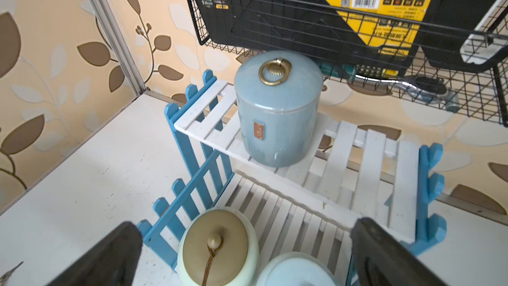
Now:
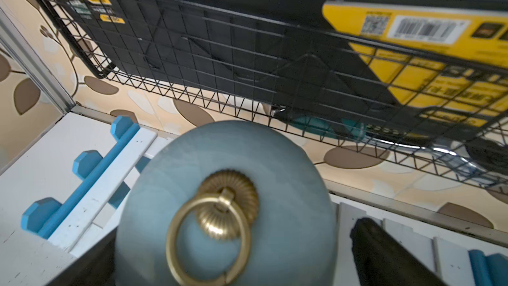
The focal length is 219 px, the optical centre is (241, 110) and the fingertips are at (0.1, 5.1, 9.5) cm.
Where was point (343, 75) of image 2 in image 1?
[336, 29]
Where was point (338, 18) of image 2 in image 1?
out of view
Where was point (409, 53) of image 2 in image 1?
[362, 14]
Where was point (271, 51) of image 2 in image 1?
[302, 18]
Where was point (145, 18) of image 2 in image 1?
[241, 4]
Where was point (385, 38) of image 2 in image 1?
[351, 7]
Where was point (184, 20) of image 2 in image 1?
[261, 4]
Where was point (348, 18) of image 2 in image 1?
out of view
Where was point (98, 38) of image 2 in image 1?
[210, 18]
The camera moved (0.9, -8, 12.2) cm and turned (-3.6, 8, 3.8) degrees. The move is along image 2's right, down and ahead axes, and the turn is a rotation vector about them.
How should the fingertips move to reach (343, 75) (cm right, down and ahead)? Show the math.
Match in image 1: (336, 29)
Lens distortion: small, but non-square pixels can throw off triangulation
Estimated depth ≈ 10.8 cm
Right of the camera = (x - centre x) · depth / focal length = (343 - 241) · 10.8 / 219 = 5.0 cm
Down from the camera = (y - centre y) · depth / focal length = (75 - 110) · 10.8 / 219 = -1.7 cm
From the fingertips = (right, down, depth) - fingertips = (5.0, -1.7, 10.8) - (0.1, 5.1, 9.5) = (4.9, -6.8, 1.3) cm
Would closing now pinch that exact spot? no
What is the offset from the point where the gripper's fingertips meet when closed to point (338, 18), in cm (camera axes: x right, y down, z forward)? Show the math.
Match in image 1: out of view, so can't triangulate
Estimated depth ≈ 8.5 cm
Right of the camera ≈ 3.8 cm
Down from the camera ≈ -3.3 cm
From the fingertips = (right, down, depth) - fingertips = (3.8, -3.3, 8.5) - (0.1, 5.1, 9.5) = (3.7, -8.4, -1.0) cm
Would closing now pinch that exact spot? no
